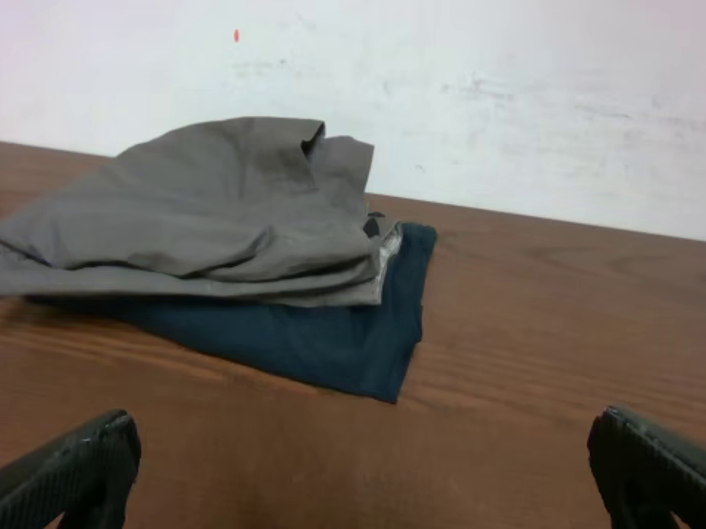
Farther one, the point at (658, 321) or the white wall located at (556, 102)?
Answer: the white wall located at (556, 102)
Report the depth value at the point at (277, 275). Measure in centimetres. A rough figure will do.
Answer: 29 centimetres
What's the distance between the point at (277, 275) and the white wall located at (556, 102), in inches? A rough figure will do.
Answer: 17 inches
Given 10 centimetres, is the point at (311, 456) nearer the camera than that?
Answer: no
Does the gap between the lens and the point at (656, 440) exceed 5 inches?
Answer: no
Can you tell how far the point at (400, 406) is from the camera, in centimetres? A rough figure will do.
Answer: 32 centimetres
